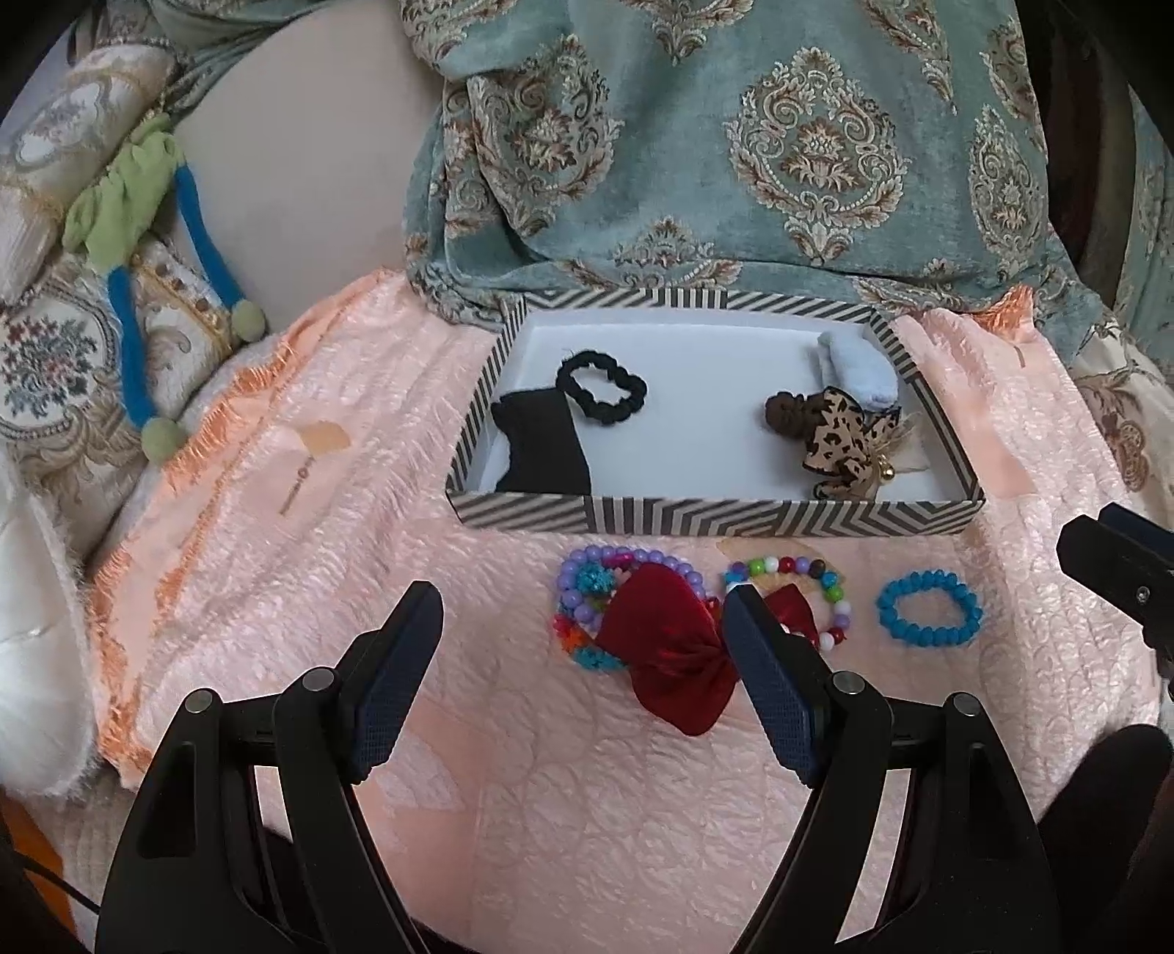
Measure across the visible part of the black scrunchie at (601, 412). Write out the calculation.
Physical size ≈ 6.3 cm
Opposite edges: (564, 361), (634, 413)
Size in the image = √((634 − 564)² + (413 − 361)²) = 87 px
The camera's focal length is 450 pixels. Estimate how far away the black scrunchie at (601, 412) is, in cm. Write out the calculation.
Distance from the camera = focal length × physical size ÷ size in the image = 450 × 6.3 ÷ 87 = 32.6 cm
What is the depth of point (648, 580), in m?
0.20
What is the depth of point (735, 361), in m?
0.34
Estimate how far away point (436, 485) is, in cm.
29.2
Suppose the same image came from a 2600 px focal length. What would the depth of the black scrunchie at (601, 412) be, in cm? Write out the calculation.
Distance from the camera = focal length × physical size ÷ size in the image = 2600 × 6.3 ÷ 87 = 188.3 cm
